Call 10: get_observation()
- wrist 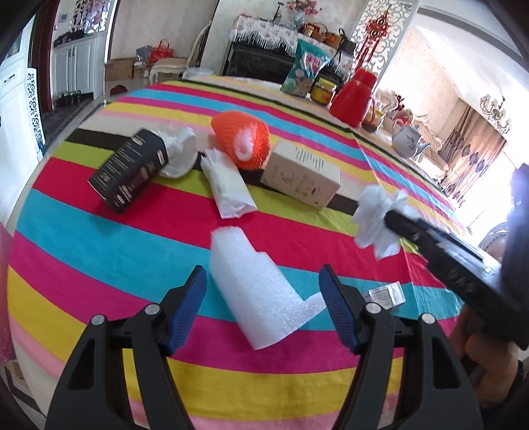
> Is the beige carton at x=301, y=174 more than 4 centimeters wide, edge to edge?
yes
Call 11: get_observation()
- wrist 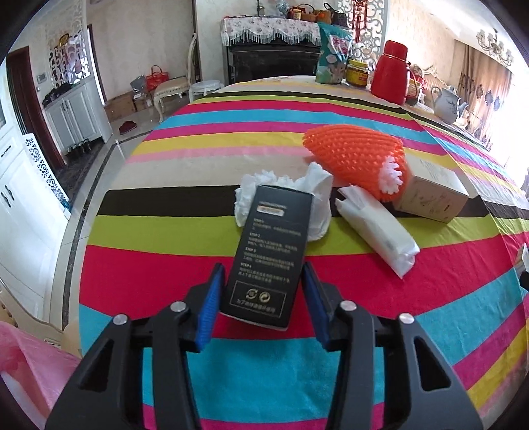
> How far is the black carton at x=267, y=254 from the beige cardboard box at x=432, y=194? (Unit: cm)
It's about 19.9 centimeters.
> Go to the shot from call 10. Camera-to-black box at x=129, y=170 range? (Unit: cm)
The black box at x=129, y=170 sits about 15.9 centimeters away.
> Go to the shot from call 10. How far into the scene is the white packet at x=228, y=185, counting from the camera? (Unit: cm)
Roughly 22.0 centimeters.
